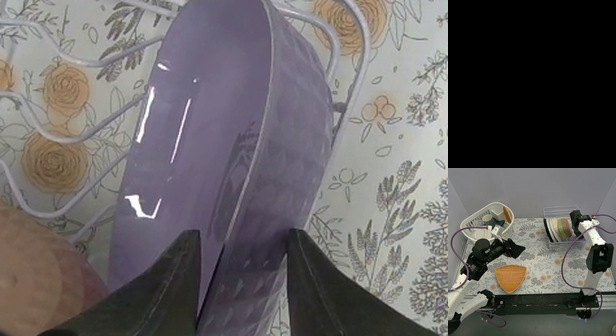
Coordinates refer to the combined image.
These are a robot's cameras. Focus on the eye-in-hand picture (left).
- closest to lens, the surface at x=126, y=321 or the surface at x=35, y=140: the surface at x=126, y=321
- the surface at x=320, y=38 / the surface at x=425, y=239 distance: 12.5 cm
- the surface at x=425, y=239 observed depth: 27.9 cm
- the surface at x=320, y=38 depth (from camera): 27.1 cm
- sensor-to-surface at x=92, y=257 distance: 30.1 cm
